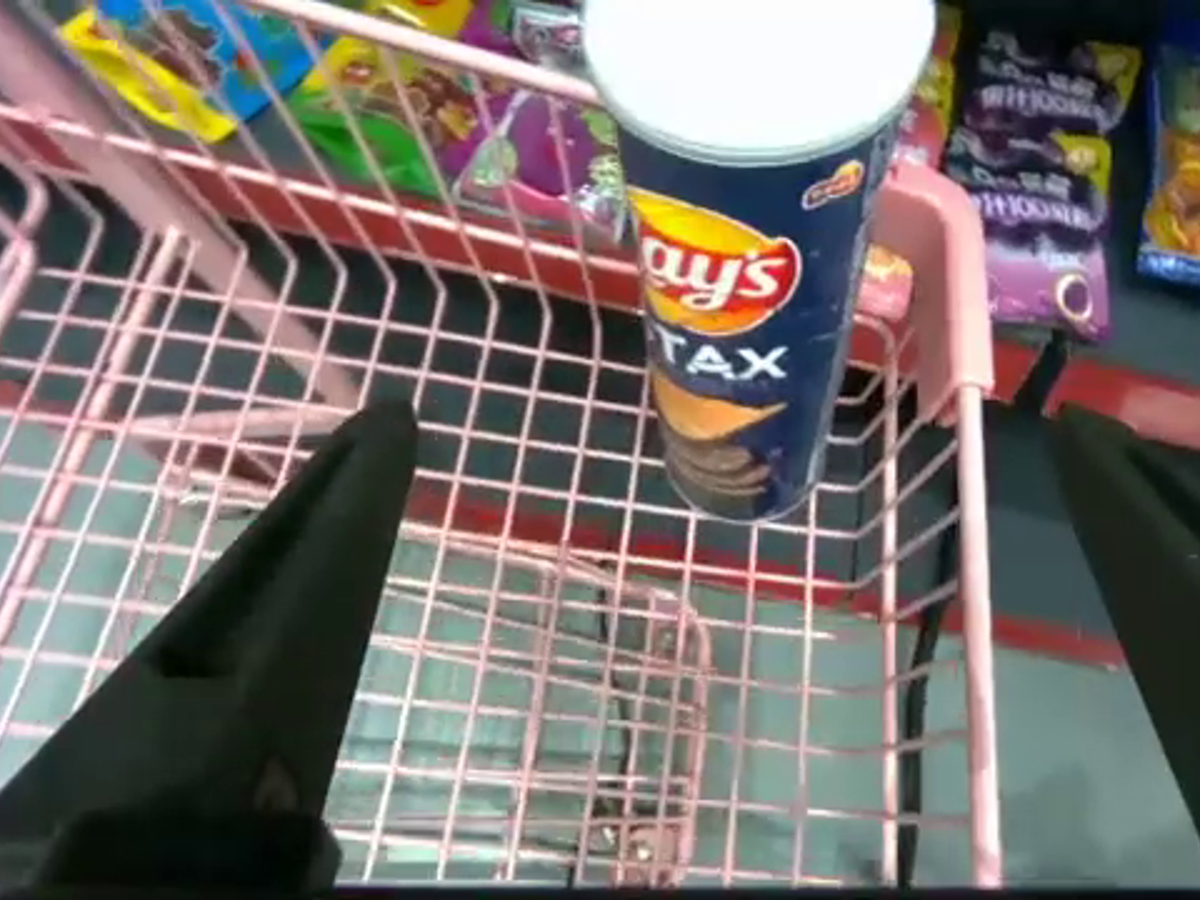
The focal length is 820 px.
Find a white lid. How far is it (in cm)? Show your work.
Position in the image: (741, 78)
Edges: (596, 81), (913, 81)
Span in the image = 913 - 596 = 317 px
Actual span ~ 6.1 cm
Depth = focal length * actual span / span in the image = 820 * 6.1 / 317 = 15.8 cm
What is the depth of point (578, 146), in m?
0.50
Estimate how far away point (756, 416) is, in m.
0.25
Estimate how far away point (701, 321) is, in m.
0.21
